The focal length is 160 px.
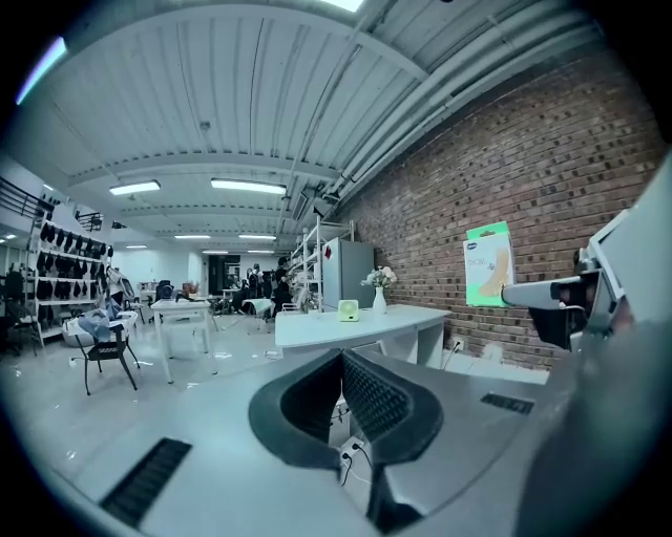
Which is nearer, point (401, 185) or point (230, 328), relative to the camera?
point (401, 185)

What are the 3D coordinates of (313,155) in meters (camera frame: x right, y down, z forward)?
(-0.371, -1.718, 2.080)

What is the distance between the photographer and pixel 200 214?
307.5cm

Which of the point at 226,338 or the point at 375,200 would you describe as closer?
the point at 375,200

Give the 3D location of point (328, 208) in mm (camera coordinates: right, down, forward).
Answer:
(-201, -1240, 3078)

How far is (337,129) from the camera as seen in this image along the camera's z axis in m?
1.620

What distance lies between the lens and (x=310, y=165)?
7.354ft

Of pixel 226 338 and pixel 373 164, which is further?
pixel 226 338

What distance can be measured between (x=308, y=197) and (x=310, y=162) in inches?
27.25

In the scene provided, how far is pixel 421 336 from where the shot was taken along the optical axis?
122.0cm

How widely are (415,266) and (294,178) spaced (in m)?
2.511

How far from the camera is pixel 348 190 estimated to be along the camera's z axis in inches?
92.99

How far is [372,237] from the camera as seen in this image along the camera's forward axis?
217.6 cm

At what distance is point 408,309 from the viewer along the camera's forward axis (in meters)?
1.247

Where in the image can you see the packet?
(490, 264)

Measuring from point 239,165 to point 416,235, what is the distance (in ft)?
8.243

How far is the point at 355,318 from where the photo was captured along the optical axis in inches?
38.25

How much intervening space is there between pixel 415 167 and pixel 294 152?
1.685 metres
